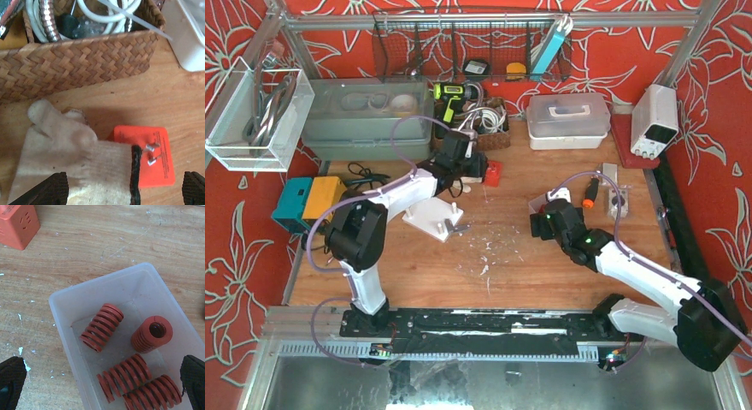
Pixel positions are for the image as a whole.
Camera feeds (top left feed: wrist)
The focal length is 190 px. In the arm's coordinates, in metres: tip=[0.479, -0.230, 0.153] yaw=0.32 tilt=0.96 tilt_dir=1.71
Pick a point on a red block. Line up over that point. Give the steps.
Red block: pixel (165, 170)
Spot straight below the gripper: (104, 194)
Gap right in the picture: about 0.059 m
Gap up in the picture: about 0.023 m
Picture right, in the arm's axes = (cos(yaw), sin(yaw)) = (cos(0.32), sin(0.32)) = (0.949, 0.315)
Picture up, in the arm's axes = (-sin(yaw), cos(yaw)) = (-0.315, 0.949)
Move = gap right * picture right + gap up * picture up = 0.059 * (0.949, 0.315) + 0.023 * (-0.315, 0.949) = (0.049, 0.040) m
Target = tip + move = (0.479, -0.230) + (0.049, 0.040) = (0.528, -0.190) m
Distance to move = sqrt(0.049^2 + 0.040^2) = 0.063 m
Lined up already (within 0.02 m)? 0.063 >= 0.02, so no
